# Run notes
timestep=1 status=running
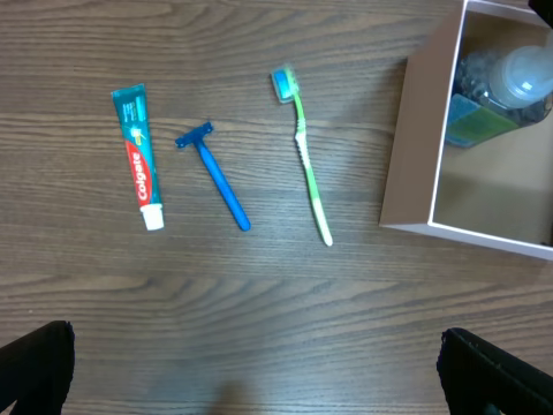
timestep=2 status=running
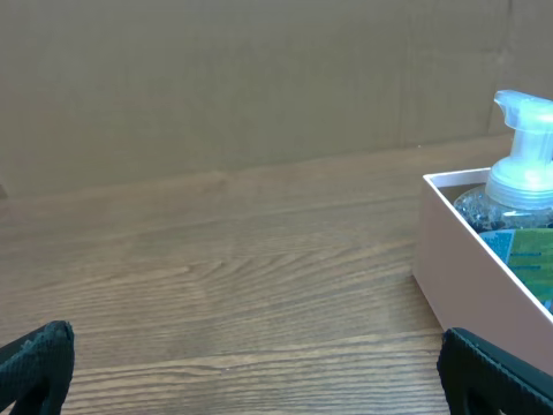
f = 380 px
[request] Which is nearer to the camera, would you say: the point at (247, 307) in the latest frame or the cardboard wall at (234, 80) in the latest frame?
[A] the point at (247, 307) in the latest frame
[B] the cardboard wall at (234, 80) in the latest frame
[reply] A
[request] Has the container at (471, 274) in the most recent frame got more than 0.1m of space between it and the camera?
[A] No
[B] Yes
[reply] B
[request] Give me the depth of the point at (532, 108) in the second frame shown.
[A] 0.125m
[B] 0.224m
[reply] B
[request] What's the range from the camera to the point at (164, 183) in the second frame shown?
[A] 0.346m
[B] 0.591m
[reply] B
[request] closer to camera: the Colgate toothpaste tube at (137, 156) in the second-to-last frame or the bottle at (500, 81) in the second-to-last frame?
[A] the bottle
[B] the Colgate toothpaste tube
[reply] A
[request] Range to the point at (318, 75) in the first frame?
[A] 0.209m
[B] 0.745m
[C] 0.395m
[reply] C
